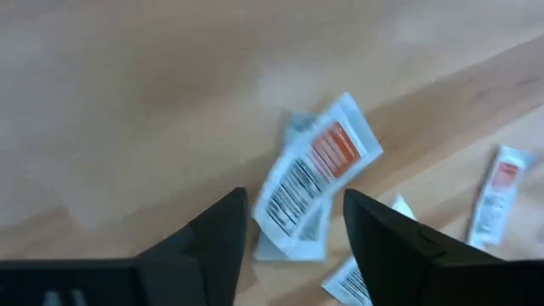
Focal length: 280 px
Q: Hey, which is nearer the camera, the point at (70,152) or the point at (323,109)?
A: Looks like the point at (70,152).
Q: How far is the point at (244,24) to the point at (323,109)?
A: Estimated: 4.5 cm.
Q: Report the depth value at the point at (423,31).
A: Roughly 12.5 cm from the viewpoint.
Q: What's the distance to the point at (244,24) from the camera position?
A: The depth is 9.5 cm.
